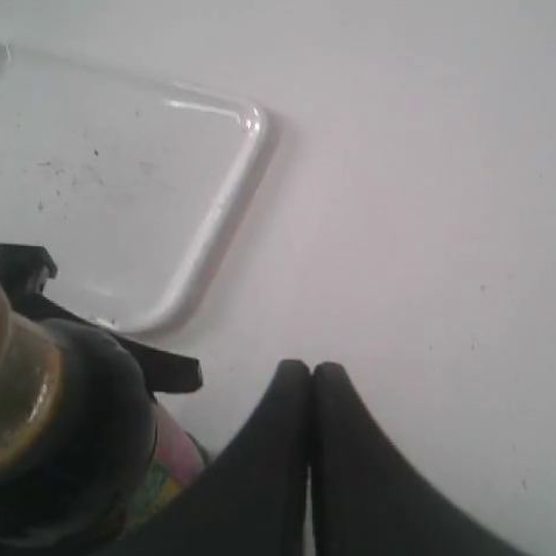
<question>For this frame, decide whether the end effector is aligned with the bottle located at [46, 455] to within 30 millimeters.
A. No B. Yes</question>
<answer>A. No</answer>
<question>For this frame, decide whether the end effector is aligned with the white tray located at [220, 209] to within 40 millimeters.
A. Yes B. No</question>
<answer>B. No</answer>
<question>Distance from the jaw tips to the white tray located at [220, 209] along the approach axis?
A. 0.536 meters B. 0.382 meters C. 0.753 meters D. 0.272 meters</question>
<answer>D. 0.272 meters</answer>
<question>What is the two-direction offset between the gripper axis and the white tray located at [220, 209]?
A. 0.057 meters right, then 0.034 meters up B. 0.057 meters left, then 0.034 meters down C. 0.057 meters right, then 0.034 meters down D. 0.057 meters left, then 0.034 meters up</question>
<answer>B. 0.057 meters left, then 0.034 meters down</answer>
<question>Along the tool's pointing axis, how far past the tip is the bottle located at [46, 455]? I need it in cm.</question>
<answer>1.8 centimeters</answer>
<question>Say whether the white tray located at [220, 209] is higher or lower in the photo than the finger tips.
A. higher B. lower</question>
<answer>A. higher</answer>
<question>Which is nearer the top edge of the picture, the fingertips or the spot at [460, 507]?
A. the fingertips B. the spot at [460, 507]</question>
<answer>A. the fingertips</answer>
